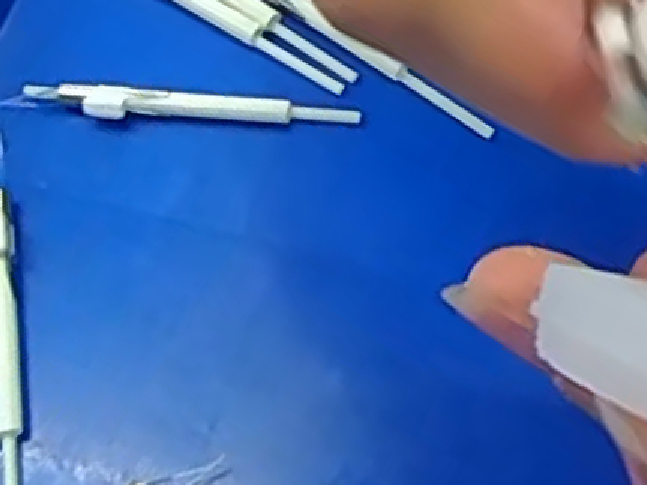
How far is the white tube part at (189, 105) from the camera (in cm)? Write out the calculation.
Edge pixels: (20, 96), (360, 123)
True size ≈ 7.0 cm
Size in the image = √((360 - 20)² + (123 - 96)²) = 341 px
Focal length ≈ 1070 px
Depth = focal length · true size / size in the image = 1070 · 7.0 / 341 = 22.0 cm
